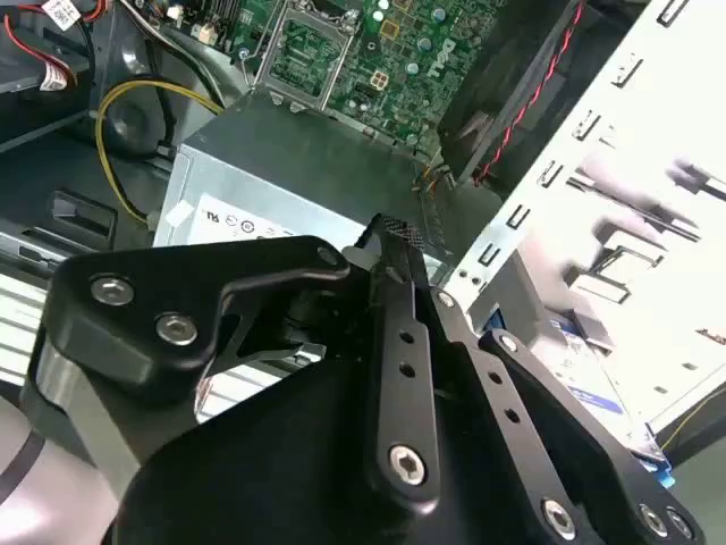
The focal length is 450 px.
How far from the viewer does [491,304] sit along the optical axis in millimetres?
383

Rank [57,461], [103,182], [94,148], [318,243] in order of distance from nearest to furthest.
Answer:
[318,243]
[103,182]
[94,148]
[57,461]

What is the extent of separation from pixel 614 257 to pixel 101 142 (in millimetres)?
402

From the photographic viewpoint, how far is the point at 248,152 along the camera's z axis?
0.224 m

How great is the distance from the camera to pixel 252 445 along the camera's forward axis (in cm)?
6.4

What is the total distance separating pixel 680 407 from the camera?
1.626ft

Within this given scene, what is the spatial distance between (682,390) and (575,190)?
0.291m

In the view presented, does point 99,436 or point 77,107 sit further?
point 77,107

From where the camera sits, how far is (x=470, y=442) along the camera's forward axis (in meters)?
0.083

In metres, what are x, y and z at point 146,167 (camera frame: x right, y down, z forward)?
(-0.171, -0.083, 0.358)

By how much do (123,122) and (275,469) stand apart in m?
0.359

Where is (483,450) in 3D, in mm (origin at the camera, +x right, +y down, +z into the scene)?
(22, 32, 79)

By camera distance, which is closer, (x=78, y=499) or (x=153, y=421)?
(x=153, y=421)

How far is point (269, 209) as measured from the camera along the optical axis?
0.215 m

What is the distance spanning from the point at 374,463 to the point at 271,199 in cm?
16.9

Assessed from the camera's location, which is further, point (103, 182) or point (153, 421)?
point (103, 182)

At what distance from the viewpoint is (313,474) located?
2.54 inches

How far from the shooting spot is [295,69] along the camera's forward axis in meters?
0.310

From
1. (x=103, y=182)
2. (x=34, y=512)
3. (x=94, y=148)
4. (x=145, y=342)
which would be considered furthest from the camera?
(x=34, y=512)

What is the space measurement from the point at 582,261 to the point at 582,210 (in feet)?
0.165

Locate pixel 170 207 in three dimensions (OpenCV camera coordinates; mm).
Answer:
(-92, -31, 216)

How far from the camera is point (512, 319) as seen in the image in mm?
302

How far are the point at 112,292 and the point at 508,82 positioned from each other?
0.181 metres
